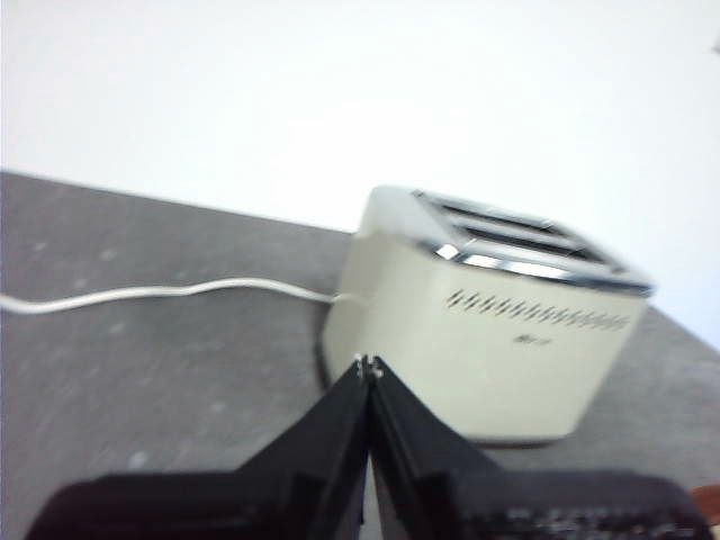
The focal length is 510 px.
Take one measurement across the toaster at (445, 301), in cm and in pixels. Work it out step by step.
Real span ≈ 24.4 cm
Opposite edges: (346, 260), (608, 370)
Span in the image = √((608 − 346)² + (370 − 260)²) = 284 px
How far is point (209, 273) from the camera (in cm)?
59.0
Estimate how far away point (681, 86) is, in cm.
89.4
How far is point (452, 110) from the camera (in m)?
0.817
